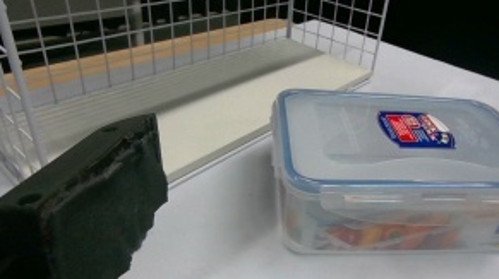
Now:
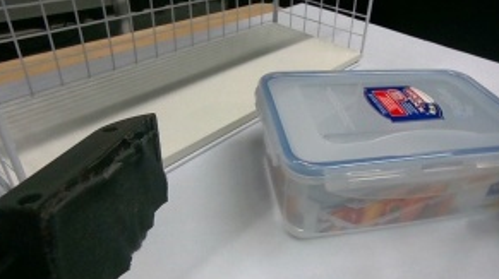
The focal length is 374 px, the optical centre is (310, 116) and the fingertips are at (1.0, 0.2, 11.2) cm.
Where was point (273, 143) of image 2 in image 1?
[277, 156]
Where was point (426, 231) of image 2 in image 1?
[429, 261]
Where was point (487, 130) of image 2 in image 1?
out of view
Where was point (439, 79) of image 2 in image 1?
[460, 109]
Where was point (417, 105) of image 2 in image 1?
[430, 132]
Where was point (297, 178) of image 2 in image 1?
[296, 194]
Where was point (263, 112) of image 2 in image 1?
[275, 126]
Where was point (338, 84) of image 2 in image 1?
[353, 105]
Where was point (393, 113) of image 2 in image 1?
[402, 139]
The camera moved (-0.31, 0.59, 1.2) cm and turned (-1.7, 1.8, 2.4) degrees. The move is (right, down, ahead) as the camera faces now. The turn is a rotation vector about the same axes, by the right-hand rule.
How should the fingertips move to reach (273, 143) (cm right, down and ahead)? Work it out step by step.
Same point in image 1: (277, 156)
Lens distortion: small
Without the rotation = (277, 156) rotated by (1.7, -1.8, -2.4) degrees = (267, 147)
Shift in x = 267 - 273 = -6 px, too small to triangulate
Estimated depth: about 23.5 cm
Right of the camera = (x - centre x) * depth / focal length = (273 - 310) * 23.5 / 374 = -2.3 cm
Down from the camera = (y - centre y) * depth / focal length = (143 - 116) * 23.5 / 374 = 1.7 cm
From the fingertips = (right, down, depth) - fingertips = (-2.3, 1.7, 23.5) - (1.0, 0.2, 11.2) = (-3.3, 1.5, 12.3) cm
Is that point where the fingertips would close? no
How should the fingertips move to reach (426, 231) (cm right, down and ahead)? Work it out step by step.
Same point in image 1: (429, 261)
Lens distortion: small, but the point shifts too little to triangulate reliably
Estimated depth: about 26.2 cm
Right of the camera = (x - centre x) * depth / focal length = (426 - 310) * 26.2 / 374 = 8.1 cm
Down from the camera = (y - centre y) * depth / focal length = (231 - 116) * 26.2 / 374 = 8.1 cm
From the fingertips = (right, down, depth) - fingertips = (8.1, 8.1, 26.2) - (1.0, 0.2, 11.2) = (7.1, 7.9, 15.0) cm
Is that point where the fingertips would close? no
